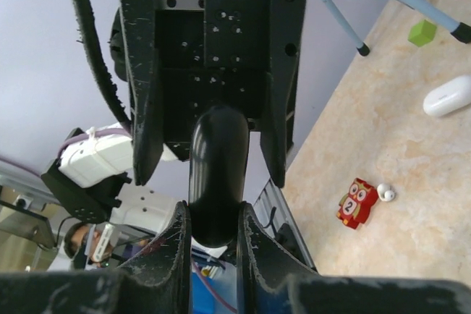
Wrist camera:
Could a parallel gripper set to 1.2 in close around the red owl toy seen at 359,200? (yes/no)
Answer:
no
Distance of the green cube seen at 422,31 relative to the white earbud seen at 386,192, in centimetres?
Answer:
My estimate is 25.8 cm.
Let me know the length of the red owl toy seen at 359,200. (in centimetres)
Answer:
About 7.1 cm.
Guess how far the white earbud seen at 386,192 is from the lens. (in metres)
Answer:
About 0.428 m from the camera.
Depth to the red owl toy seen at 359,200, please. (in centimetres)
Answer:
Close to 46.4 cm.
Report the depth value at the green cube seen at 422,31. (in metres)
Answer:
I'd estimate 0.471 m.
